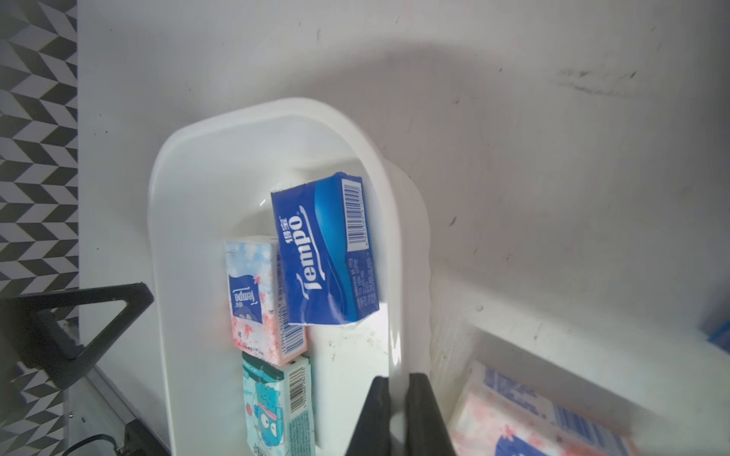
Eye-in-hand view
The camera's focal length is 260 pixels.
depth to the spot at pixel (253, 246): 154 mm
depth to the spot at pixel (348, 342): 173 mm
depth to the spot at pixel (175, 102): 224 mm
depth to the spot at pixel (655, 132): 100 mm
depth to the spot at pixel (186, 188): 154 mm
depth to the spot at pixel (215, 348): 182 mm
the spot at pixel (678, 144) observed depth: 98 mm
range the spot at pixel (215, 348) to the spot at pixel (186, 188): 106 mm
